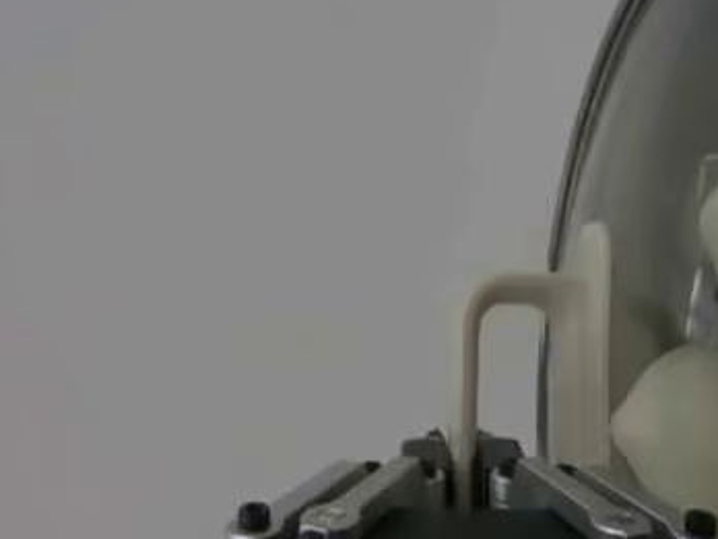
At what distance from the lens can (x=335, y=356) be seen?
1.554 ft

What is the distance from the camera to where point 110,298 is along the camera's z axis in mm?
476

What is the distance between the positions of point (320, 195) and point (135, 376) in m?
0.175

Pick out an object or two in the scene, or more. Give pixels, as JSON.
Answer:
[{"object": "thin cream loop handle", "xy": [516, 286]}]

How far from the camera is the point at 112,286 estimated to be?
47.6cm

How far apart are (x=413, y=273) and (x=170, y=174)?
17.9 cm

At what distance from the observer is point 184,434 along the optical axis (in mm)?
474

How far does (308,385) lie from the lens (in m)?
0.474

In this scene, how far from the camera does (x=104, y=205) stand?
0.477 m

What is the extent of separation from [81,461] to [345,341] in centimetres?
19.3

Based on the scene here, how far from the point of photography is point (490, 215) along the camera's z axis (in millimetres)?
478

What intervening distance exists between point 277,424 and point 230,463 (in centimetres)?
4.1

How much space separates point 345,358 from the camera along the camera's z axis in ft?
1.554

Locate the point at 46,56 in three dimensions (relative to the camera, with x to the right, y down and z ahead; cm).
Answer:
(-20.8, -14.3, 48.1)

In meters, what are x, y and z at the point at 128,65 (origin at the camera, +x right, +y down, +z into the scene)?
(-0.155, -0.139, 0.483)
